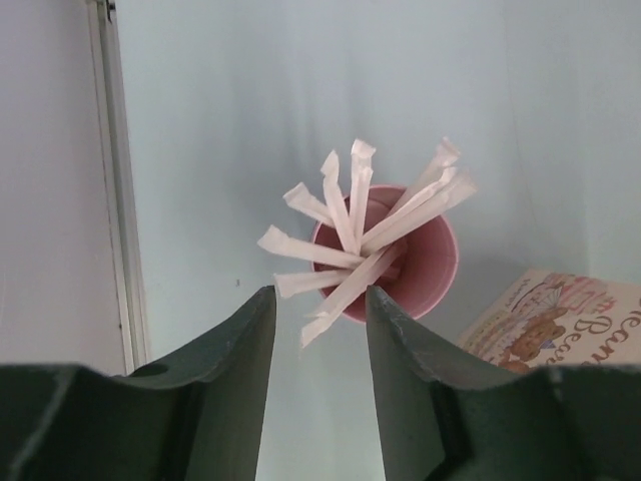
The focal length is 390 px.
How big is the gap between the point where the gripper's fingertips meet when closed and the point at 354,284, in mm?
153

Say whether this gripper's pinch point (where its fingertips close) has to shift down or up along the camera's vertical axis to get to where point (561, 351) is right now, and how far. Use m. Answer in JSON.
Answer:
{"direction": "down", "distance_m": 0.062}

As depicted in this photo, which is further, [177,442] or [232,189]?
[232,189]

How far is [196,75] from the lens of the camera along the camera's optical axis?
42.0 cm

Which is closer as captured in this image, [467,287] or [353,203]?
[353,203]

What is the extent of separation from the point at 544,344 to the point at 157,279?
37.9cm

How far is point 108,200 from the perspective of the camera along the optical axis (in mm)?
451

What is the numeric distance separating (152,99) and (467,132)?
0.345 meters

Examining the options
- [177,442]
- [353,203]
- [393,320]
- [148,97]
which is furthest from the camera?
[148,97]

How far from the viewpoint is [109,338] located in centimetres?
44.1

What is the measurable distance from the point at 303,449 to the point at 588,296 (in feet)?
1.086

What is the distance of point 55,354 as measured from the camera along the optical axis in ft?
1.172

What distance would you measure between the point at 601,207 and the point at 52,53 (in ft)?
1.981

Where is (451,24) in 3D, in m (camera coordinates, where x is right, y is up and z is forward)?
(0.140, 0.240, 0.426)

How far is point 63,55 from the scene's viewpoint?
0.398 meters

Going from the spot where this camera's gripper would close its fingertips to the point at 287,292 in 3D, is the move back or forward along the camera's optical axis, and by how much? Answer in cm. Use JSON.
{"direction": "forward", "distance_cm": 8.4}

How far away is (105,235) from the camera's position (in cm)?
44.9

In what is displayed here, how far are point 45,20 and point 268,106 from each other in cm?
22.6

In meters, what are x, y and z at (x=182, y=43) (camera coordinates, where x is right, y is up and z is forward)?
(-0.152, 0.215, 0.418)

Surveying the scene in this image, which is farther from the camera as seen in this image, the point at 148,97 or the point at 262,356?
the point at 148,97

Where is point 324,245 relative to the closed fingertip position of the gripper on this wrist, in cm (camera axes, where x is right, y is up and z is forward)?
(0.2, 1.7, 14.2)

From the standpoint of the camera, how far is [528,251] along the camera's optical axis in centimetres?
43.9

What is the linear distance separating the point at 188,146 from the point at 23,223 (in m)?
0.168

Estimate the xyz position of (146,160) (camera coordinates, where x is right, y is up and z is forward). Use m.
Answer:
(-0.192, 0.090, 0.422)

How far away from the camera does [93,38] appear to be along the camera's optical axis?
0.440 metres

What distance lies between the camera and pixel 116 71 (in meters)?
0.426

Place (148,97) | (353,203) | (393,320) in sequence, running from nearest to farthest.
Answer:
(393,320), (353,203), (148,97)
